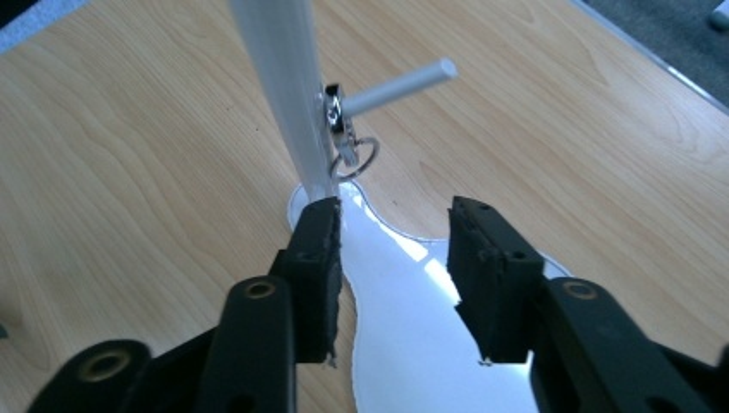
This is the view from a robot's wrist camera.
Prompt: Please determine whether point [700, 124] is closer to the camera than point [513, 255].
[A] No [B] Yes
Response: A

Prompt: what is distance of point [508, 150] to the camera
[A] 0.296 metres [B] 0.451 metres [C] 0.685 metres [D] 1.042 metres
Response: A

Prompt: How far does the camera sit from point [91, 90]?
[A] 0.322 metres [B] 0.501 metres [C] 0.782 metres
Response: A

